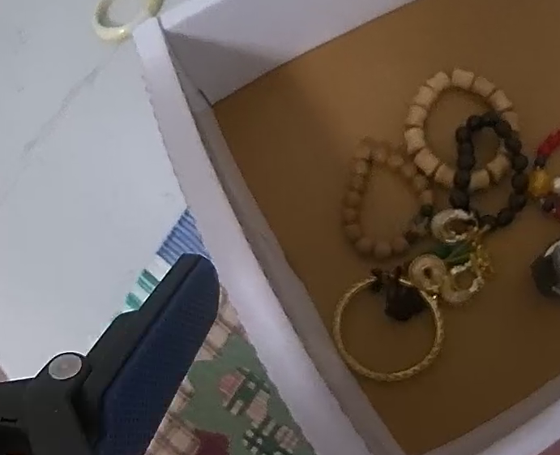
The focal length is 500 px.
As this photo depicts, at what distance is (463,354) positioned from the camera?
11.25 inches

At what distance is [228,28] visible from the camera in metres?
0.32

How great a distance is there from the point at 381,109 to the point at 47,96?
12.66 inches

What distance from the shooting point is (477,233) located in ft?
0.98

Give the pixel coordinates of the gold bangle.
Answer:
[389,332]

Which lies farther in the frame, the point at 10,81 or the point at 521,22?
the point at 10,81

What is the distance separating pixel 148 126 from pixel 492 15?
0.30 m

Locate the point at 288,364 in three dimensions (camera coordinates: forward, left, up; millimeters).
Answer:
(211, -1, -59)

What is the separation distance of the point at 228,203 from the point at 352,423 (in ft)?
0.38

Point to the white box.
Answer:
[294, 345]

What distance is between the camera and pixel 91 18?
1.491ft

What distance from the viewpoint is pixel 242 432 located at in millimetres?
306

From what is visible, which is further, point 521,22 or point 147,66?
point 521,22

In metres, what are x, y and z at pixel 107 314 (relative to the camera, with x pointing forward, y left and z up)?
(0.356, 0.130, -0.068)

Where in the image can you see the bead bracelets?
(460, 134)

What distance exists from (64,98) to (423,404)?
1.284ft

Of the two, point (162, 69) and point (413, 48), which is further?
point (413, 48)

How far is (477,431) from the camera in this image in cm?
25.1

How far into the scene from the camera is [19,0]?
518 millimetres

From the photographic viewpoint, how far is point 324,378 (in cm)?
21.1
